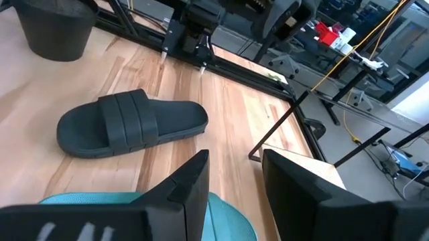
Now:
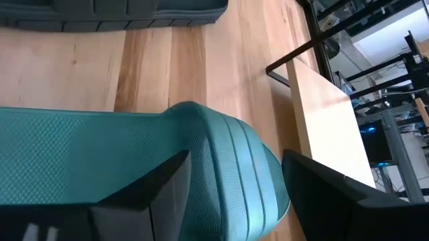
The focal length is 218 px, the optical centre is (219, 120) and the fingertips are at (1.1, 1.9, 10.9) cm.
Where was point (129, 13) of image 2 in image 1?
[143, 141]
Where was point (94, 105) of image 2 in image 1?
[125, 189]
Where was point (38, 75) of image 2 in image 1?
[100, 178]
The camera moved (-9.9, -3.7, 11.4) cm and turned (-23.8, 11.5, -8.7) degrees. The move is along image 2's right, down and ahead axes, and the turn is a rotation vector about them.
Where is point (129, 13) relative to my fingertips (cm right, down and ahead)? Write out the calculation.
Same point in image 1: (143, 141)
Lens distortion: small
Corrected for the turn = (143, 141) rotated by (23.8, -11.5, 8.7) degrees = (87, 27)
Disparity in x = 87 - 129 = -42 px
Pixels from centre = 87 - 219 = -132 px
Depth = (focal length * move right - pixels from centre * move ahead) / disparity = (218 * (-9.9) - (-132) * 11.4) / (-42) = (-2158.2 - (-1504.8)) / (-42) = -653.4 / (-42) = 15.6 cm
Right of the camera ≈ -6.6 cm
Down from the camera ≈ -7.8 cm
From the fingertips = (right, down, depth) - fingertips = (-6.6, -7.8, 15.6) - (1.1, 1.9, 10.9) = (-7.7, -9.7, 4.7) cm
Would the fingertips close on that exact spot? no
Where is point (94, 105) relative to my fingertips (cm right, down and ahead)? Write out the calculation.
Same point in image 1: (125, 189)
Lens distortion: small, but the parallax is too slight for a reliable depth
Depth by eye ≈ 15.4 cm
Right of the camera = (x - centre x) * depth / focal length = (94 - 219) * 15.4 / 218 = -8.8 cm
Down from the camera = (y - centre y) * depth / focal length = (105 - 120) * 15.4 / 218 = -1.1 cm
From the fingertips = (right, down, depth) - fingertips = (-8.8, -1.1, 15.4) - (1.1, 1.9, 10.9) = (-9.9, -3.0, 4.5) cm
Would the fingertips close on that exact spot? no
